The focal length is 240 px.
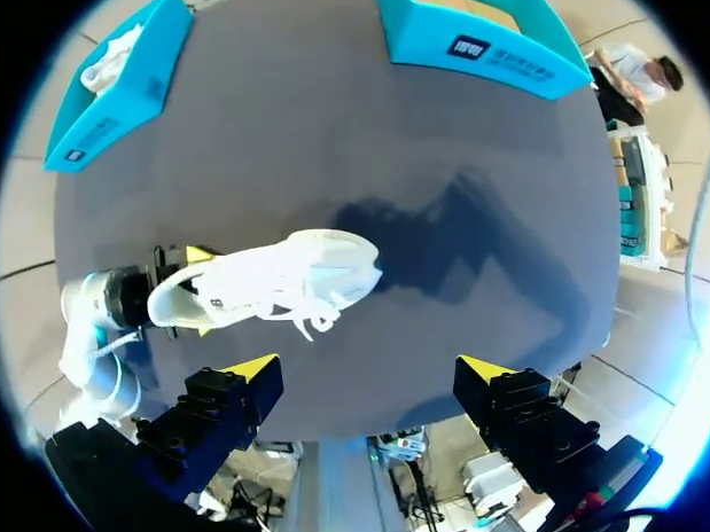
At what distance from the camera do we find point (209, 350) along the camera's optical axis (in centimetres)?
33.0

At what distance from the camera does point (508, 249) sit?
1.107 ft

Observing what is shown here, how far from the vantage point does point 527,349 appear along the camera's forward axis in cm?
37.2

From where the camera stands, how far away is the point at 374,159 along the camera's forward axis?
12.03 inches

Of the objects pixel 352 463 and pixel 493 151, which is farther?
pixel 352 463

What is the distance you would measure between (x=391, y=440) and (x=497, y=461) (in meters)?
1.444

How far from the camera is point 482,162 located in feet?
1.027

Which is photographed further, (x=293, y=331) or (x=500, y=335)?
(x=500, y=335)

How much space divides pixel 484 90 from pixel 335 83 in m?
0.255

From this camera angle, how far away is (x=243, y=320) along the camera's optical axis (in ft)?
1.072

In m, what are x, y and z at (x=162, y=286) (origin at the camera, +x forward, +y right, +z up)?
(0.213, -0.223, -0.021)

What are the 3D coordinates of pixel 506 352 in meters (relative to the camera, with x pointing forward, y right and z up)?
(0.368, 0.283, -0.163)

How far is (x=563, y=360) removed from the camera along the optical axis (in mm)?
392

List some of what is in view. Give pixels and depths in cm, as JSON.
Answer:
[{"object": "sneaker", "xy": [274, 282], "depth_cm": 24.5}]

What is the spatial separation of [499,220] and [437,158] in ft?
0.457

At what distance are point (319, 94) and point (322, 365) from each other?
0.404 metres

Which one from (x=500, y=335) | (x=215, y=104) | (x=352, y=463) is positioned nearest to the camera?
(x=215, y=104)

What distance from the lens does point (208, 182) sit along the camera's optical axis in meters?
0.294
